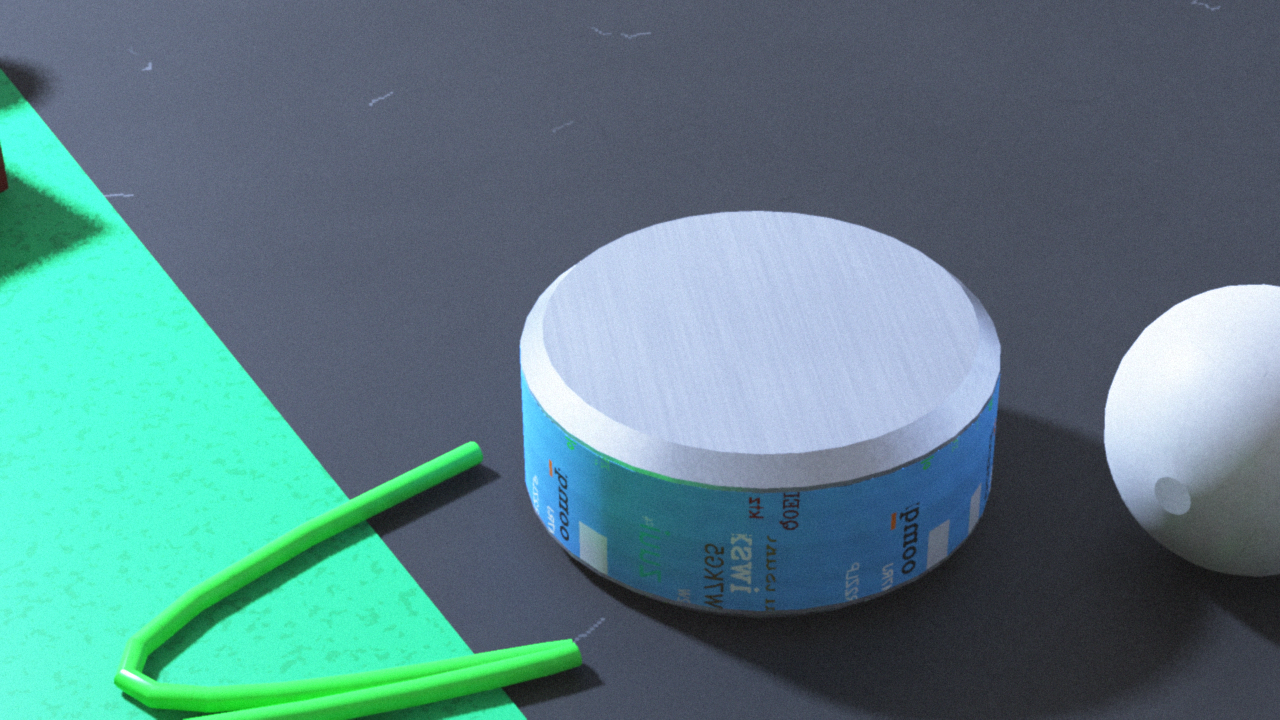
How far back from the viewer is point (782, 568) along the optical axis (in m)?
0.435

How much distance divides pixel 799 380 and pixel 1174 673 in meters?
0.080

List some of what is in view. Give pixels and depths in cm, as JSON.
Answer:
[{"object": "can", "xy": [759, 413], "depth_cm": 43.6}]

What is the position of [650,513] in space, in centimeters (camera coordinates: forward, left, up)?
(43.4, -0.2, -2.6)

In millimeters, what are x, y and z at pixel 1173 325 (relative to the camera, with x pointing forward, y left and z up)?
(439, -90, 6)

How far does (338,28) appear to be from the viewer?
2.063ft

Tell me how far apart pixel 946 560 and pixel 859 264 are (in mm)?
57

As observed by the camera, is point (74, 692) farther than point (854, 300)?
No

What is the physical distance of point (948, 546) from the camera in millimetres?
451

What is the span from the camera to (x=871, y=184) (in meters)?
0.566

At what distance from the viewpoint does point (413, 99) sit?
599 mm

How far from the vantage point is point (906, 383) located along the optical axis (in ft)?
1.452

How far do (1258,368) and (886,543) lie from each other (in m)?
0.068

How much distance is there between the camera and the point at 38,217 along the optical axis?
21.90 inches

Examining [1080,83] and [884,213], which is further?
[1080,83]

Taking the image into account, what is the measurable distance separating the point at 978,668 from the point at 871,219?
0.144 metres

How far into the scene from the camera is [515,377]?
1.661 ft
